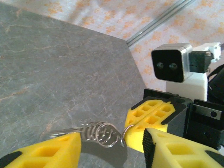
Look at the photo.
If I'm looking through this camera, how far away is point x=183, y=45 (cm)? 15.3 cm.
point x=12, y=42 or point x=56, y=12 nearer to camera Point x=12, y=42.
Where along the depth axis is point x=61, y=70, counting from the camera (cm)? 40.0 cm.
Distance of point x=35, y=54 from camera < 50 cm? Yes.
